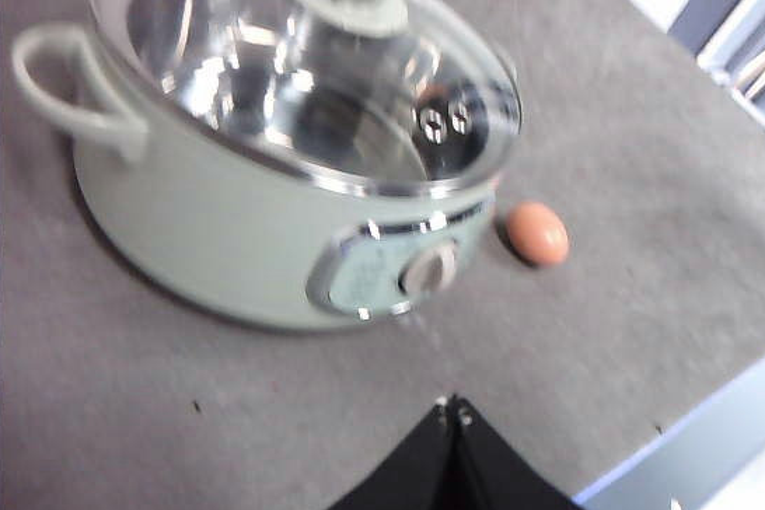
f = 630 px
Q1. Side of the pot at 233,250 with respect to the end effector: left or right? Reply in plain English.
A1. For the pot at 233,250, it's left.

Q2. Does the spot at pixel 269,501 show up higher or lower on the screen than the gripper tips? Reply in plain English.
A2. The spot at pixel 269,501 is lower in the 2D image.

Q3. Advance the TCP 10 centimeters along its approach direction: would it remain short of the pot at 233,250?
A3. yes

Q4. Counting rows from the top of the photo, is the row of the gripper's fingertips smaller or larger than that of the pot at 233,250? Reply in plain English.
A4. The row number is larger for the gripper's fingertips.

